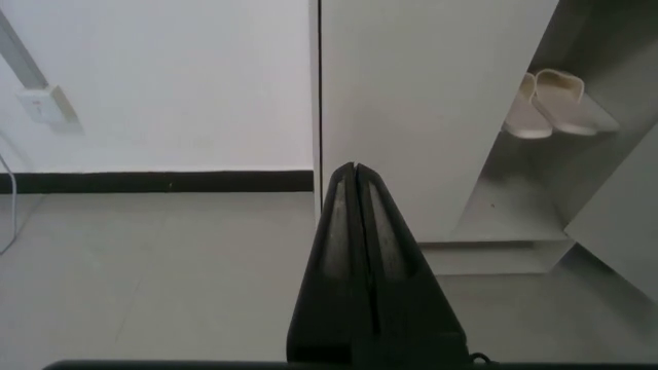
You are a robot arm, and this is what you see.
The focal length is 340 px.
<question>the camera and the surface at <81, 280> more than 15 in apart? True or false?</question>
<answer>true</answer>
<question>Using depth, how far is the surface at <447, 278> from the surface at <139, 116> in inches? Just the number.</question>
<answer>29.4</answer>
<question>how far away is the surface at <139, 116> from the camera in this shot
Give it in inches. Just the number.</question>
<answer>28.8</answer>
<question>What is the Euclidean distance between the surface at <307, 209> and the surface at <81, 280> in inches? Just the number.</question>
<answer>20.1</answer>
<question>Which of these is closer to the viewer: the surface at <104, 28> or the surface at <447, 278>?</question>
<answer>surface at <104, 28></answer>
<question>Which has the larger depth value, the surface at <471, 303> or the surface at <307, 209>?</question>
<answer>surface at <307, 209></answer>
<question>Check whether the distance from the camera to the surface at <148, 209> exceeds 13 in. True or false?</question>
<answer>true</answer>
